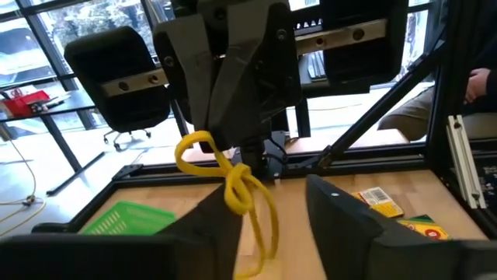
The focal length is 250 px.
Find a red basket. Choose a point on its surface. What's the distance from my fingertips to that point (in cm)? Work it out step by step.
Where the fingertips would meet: at (274, 186), depth ≈ 11.0 cm
Red basket: at (16, 105), depth ≈ 203.8 cm
Forward = object depth - fingertip depth = 203.8 - 11.0 = 192.8 cm
Right of the fingertips ≈ -192.8 cm
Down from the fingertips ≈ -32.3 cm
Total distance = √(forward² + right² + down²) = √(192.8² + (-192.8)² + (-32.3)²) = 274.6 cm
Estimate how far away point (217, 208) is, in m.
0.07
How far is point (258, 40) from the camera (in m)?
0.12
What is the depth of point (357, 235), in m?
0.06
